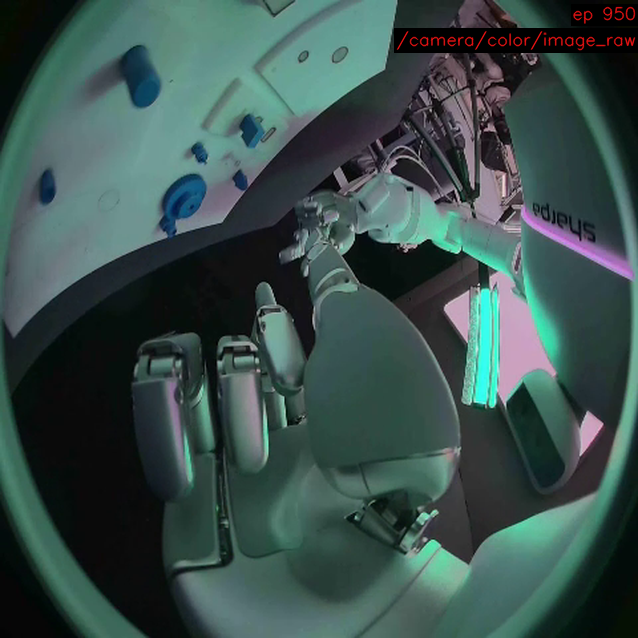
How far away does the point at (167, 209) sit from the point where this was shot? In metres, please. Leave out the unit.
0.157
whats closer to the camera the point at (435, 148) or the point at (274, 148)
point at (274, 148)
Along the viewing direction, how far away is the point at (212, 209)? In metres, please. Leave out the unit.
0.263
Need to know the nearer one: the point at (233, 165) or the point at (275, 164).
point at (233, 165)
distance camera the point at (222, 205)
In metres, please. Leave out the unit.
0.282
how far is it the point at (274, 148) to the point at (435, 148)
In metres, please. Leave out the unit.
0.590
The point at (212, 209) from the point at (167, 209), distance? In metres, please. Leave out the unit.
0.118
